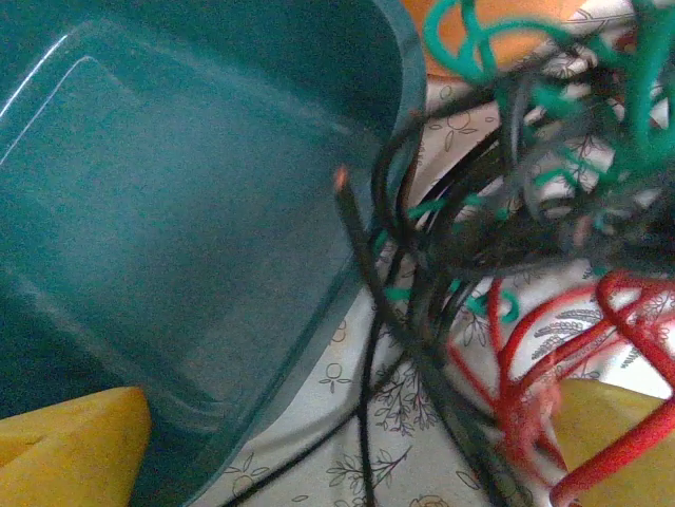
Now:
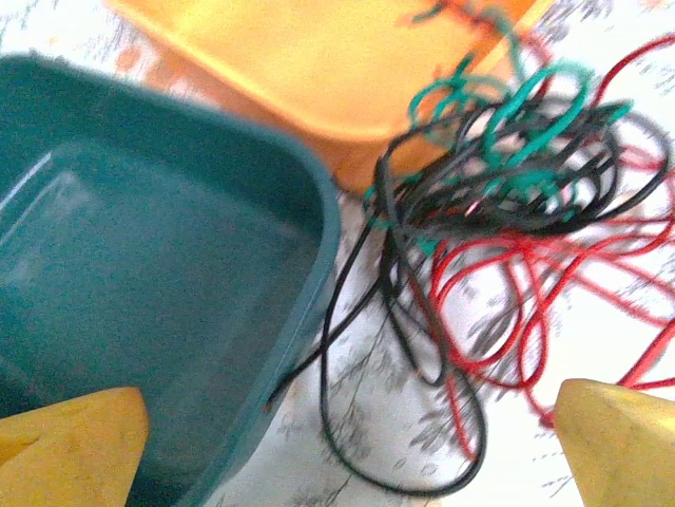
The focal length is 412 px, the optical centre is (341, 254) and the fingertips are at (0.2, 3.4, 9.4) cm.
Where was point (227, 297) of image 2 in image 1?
[270, 219]
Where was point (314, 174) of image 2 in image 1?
[400, 37]
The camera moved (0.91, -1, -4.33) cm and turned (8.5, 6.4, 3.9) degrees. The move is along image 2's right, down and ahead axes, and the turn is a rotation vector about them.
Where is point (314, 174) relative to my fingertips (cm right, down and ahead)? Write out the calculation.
Same point in image 1: (400, 37)
Lens distortion: small
Corrected for the turn = (400, 37) rotated by (-8.5, -6.4, -3.9) degrees = (339, 110)
Parallax in y = 110 − 174 = -64 px
Pixels from centre = 110 − 254 = -144 px
Depth = (focal length × move down − pixels from centre × move ahead) / parallax = (412 × (-1) − (-144) × (-4.33)) / (-64) = (-412 − 623.52) / (-64) = -1035.52 / (-64) = 16.2 cm
Right of the camera = (x − centre x) × depth / focal length = (314 − 341) × 16.2 / 412 = -1.1 cm
Down from the camera = (y − centre y) × depth / focal length = (174 − 254) × 16.2 / 412 = -3.1 cm
From the fingertips = (right, down, depth) − fingertips = (-1.1, -3.1, 16.2) − (0.2, 3.4, 9.4) = (-1.3, -6.5, 6.8) cm
Between the fingers? no
